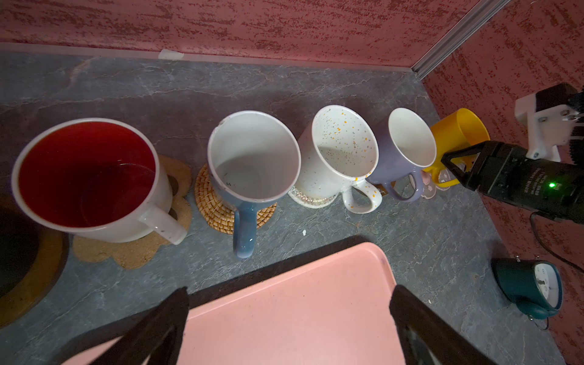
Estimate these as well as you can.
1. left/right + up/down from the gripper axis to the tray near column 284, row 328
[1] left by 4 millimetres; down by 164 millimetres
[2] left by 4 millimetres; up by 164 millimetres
1
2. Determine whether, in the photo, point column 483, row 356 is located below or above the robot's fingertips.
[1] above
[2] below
2
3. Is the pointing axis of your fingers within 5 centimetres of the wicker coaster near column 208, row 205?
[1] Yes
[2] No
2
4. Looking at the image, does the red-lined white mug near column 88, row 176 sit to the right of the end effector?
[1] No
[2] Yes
1
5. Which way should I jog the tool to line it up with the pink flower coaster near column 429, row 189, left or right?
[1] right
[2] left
1
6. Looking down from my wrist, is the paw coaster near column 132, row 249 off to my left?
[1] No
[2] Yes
2
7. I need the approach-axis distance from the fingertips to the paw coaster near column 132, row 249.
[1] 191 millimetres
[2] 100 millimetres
2
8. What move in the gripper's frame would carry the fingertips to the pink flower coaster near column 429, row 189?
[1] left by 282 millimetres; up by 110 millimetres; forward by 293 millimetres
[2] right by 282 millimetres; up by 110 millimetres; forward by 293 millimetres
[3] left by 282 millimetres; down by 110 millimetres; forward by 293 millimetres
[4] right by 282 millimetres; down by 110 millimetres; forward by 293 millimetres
4
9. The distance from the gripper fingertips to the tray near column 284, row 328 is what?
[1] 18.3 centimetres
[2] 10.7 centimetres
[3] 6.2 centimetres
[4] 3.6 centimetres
1
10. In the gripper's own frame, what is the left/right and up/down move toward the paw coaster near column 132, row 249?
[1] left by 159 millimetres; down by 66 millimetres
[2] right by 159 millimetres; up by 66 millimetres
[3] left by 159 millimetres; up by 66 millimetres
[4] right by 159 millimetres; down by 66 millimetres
1
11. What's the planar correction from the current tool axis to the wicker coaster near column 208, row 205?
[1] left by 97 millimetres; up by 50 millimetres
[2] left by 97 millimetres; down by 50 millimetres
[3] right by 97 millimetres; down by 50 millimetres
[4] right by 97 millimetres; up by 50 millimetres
2
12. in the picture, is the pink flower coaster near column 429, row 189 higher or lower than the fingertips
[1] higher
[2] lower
1
